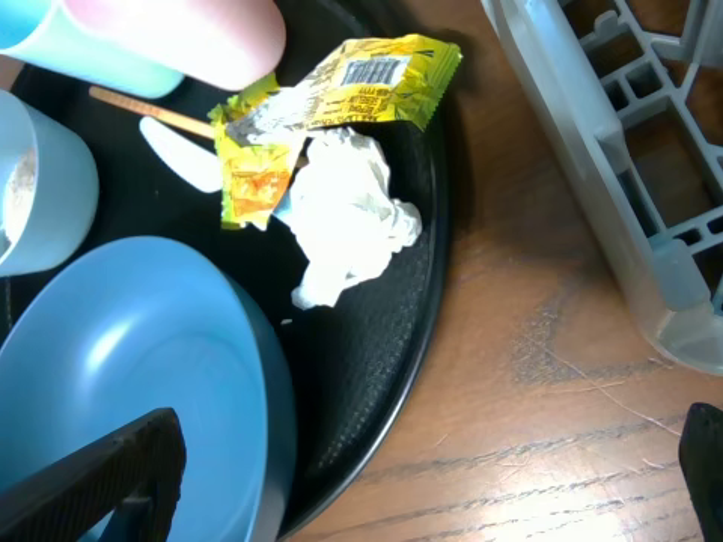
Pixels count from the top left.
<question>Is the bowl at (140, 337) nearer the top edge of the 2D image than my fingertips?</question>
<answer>Yep.</answer>
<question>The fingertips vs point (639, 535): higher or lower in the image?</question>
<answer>Higher.</answer>
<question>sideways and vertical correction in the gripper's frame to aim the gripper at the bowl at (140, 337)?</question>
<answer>Left by 169 mm, then down by 81 mm.</answer>
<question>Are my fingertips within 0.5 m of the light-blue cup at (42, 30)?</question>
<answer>Yep.</answer>
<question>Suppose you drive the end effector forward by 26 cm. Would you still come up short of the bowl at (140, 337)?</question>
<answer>Nope.</answer>
